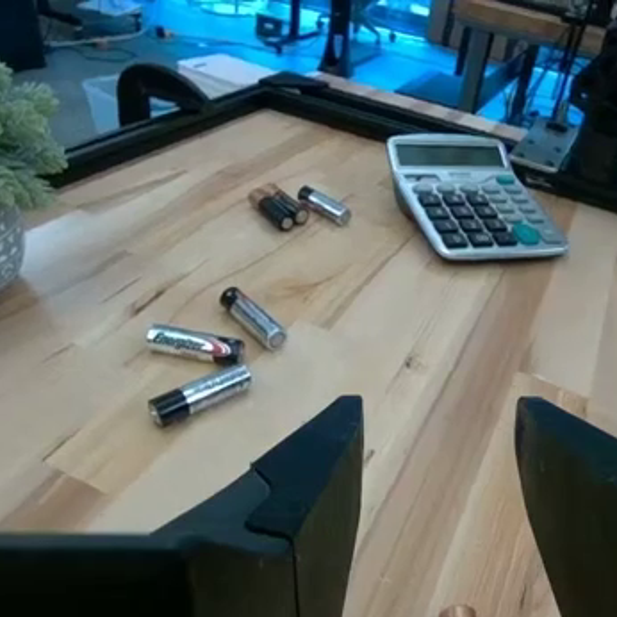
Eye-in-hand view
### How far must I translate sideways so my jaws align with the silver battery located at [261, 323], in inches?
It comes to 3.3 in to the left.

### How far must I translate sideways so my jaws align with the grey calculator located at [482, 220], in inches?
It comes to 2.5 in to the right.

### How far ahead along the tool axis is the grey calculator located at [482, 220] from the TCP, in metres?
0.376 m more.

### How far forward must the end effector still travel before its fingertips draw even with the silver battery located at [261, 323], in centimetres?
Approx. 21.2 cm.

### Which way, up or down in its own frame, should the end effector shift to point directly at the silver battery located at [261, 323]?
It's down in the gripper's frame.

